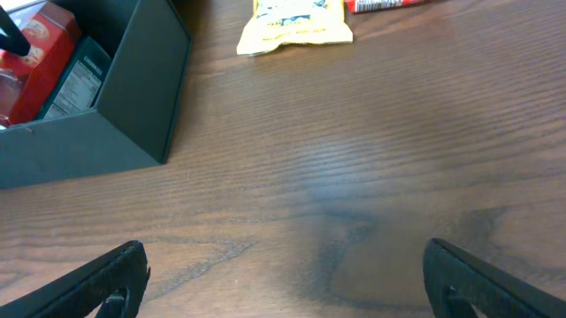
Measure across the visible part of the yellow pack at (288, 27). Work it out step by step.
True span ≈ 10.1 cm
Edges: (245, 27), (348, 27)
Span in the image = 348 − 245 = 103 px
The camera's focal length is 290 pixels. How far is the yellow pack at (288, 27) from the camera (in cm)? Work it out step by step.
Distance from the camera = focal length × true span ÷ span in the image = 290 × 10.1 ÷ 103 = 28.4 cm
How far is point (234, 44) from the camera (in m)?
0.32
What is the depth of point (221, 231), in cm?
20.8
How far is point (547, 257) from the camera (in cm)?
15.3
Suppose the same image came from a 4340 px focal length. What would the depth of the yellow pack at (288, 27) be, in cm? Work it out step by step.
Distance from the camera = focal length × true span ÷ span in the image = 4340 × 10.1 ÷ 103 = 425.6 cm
